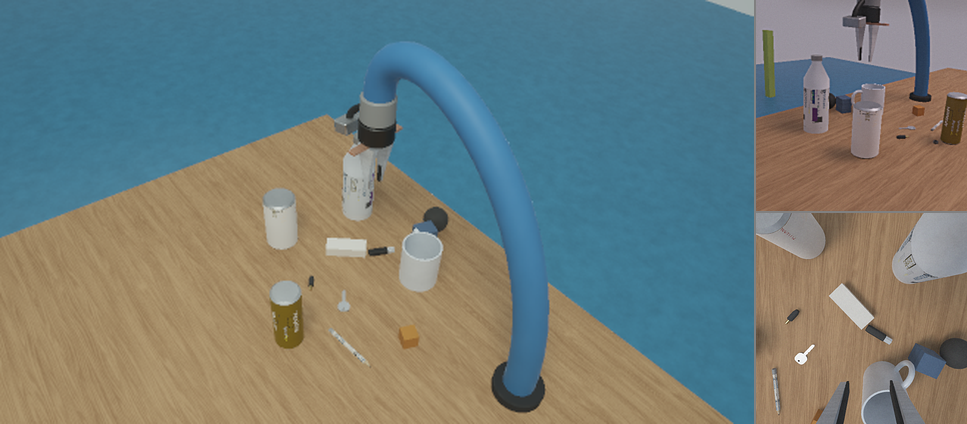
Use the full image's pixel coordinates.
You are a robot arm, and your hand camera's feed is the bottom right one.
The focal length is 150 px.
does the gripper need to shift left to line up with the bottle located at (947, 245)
no
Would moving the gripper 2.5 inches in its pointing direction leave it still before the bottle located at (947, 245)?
no
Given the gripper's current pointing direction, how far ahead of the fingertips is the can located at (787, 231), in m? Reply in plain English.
For the fingertips to be even with the can located at (787, 231), the arm must advance 0.08 metres.
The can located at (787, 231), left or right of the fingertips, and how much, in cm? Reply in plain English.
Laterally, the can located at (787, 231) lies away from the gripper tips by 9 centimetres left.
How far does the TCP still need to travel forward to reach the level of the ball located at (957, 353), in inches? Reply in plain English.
The approach-axis offset between the TCP and the ball located at (957, 353) is 5 inches.
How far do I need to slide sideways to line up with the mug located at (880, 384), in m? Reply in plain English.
Relative to the jaws, the side-to-side position of the mug located at (880, 384) is 0.02 metres right.
